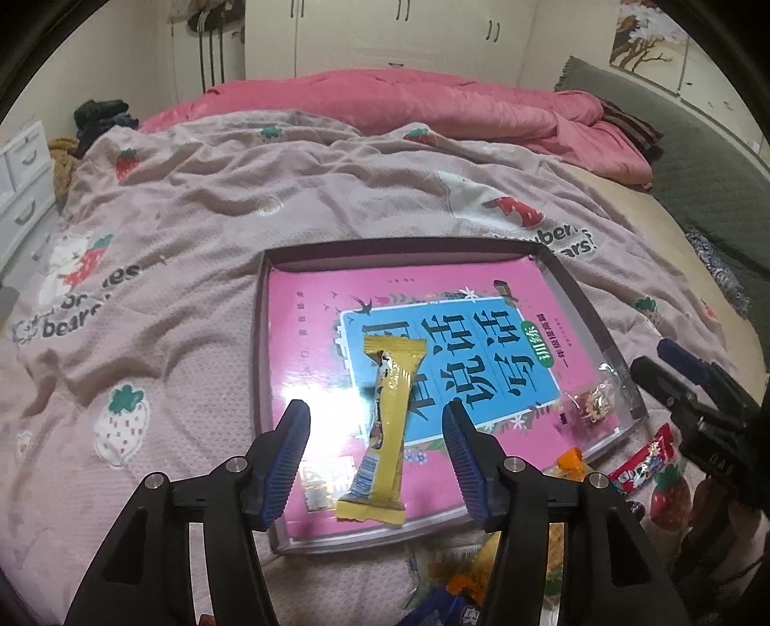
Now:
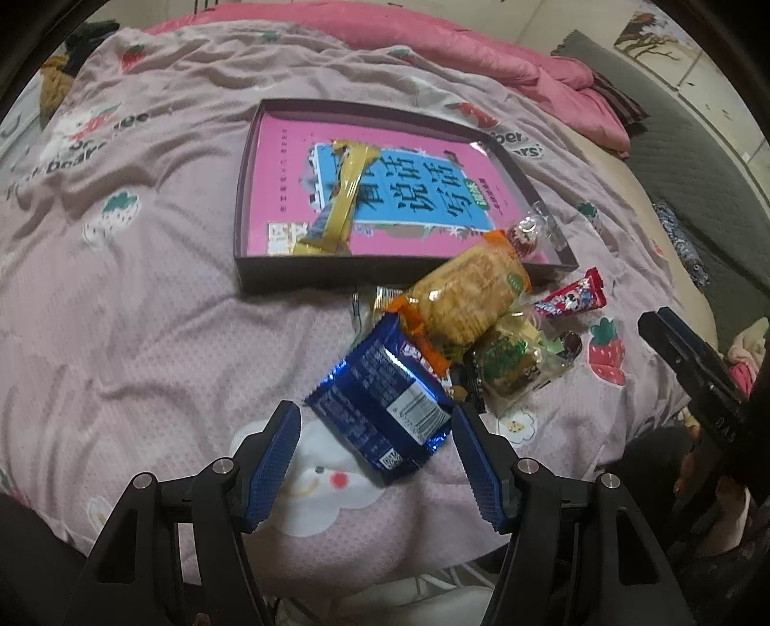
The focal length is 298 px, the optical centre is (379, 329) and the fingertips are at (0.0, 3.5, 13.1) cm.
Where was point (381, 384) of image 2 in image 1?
out of view
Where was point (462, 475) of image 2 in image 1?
out of view
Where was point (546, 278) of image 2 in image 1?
[616, 444]
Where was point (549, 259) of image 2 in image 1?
[622, 423]
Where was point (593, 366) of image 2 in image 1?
[653, 517]
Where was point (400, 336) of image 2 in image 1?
[461, 604]
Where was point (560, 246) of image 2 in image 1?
[632, 398]
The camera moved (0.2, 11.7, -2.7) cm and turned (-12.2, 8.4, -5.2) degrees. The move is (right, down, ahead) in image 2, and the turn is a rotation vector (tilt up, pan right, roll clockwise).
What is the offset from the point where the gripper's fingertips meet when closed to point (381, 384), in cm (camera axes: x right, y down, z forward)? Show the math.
Match in image 1: out of view, so can't triangulate
Estimated depth ≈ 14.2 cm
Right of the camera = (x − centre x) × depth / focal length = (381 − 379) × 14.2 / 298 = 0.1 cm
Down from the camera = (y − centre y) × depth / focal length = (384 − 329) × 14.2 / 298 = 2.6 cm
From the fingertips = (right, down, depth) − fingertips = (0.1, 2.6, 14.2) − (0.0, 3.5, 13.1) = (0.1, -0.9, 1.1) cm
Is that point where the fingertips would close? maybe
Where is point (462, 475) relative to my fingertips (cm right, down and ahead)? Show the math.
Match in image 1: out of view, so can't triangulate
Estimated depth ≈ 16.5 cm
Right of the camera ≈ 5.2 cm
Down from the camera ≈ 9.1 cm
From the fingertips = (right, down, depth) − fingertips = (5.2, 9.1, 16.5) − (0.0, 3.5, 13.1) = (5.2, 5.6, 3.4) cm
Is that point where the fingertips would close? no
